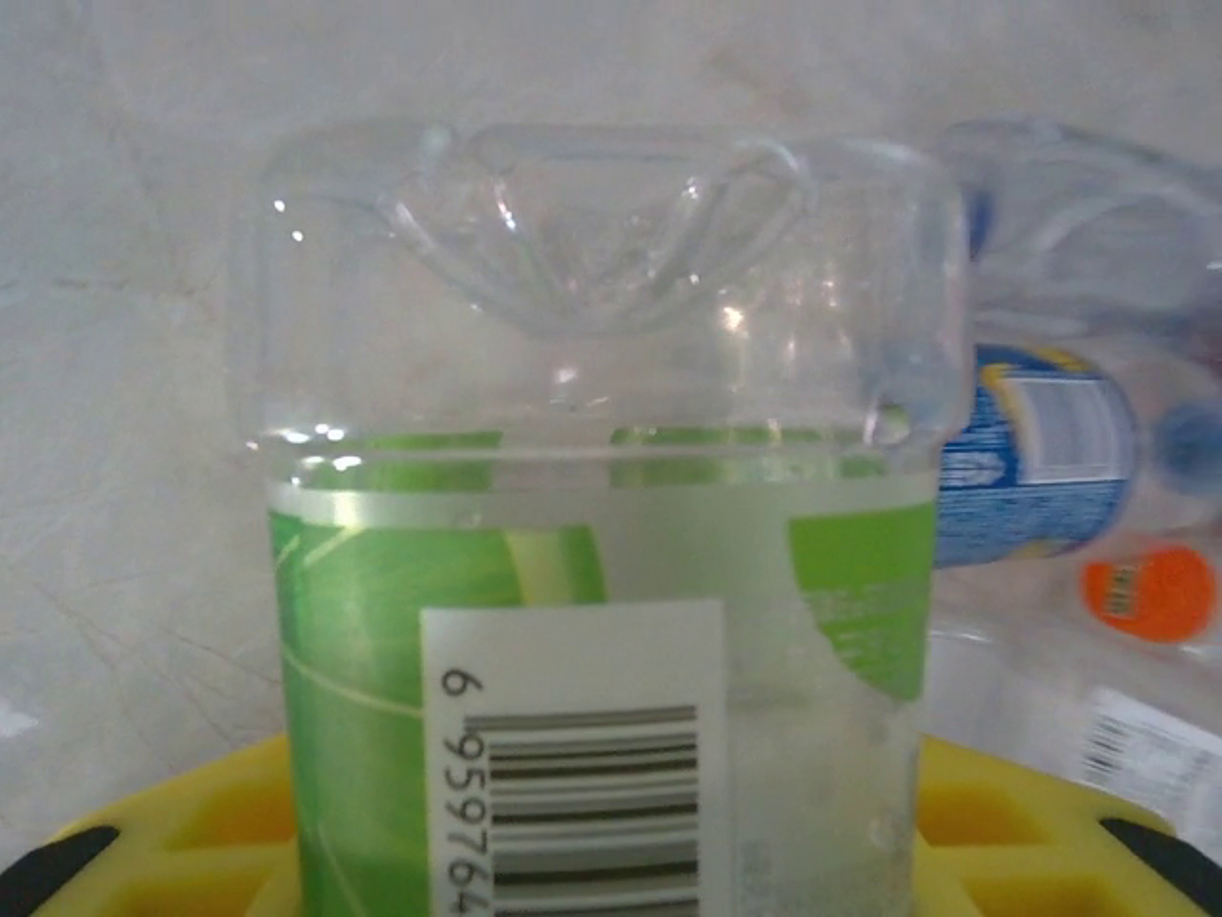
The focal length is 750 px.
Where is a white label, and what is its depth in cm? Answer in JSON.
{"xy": [575, 721], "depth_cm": 5.0}
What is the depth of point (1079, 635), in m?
0.234
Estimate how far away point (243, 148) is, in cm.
15.9
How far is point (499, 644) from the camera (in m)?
0.050
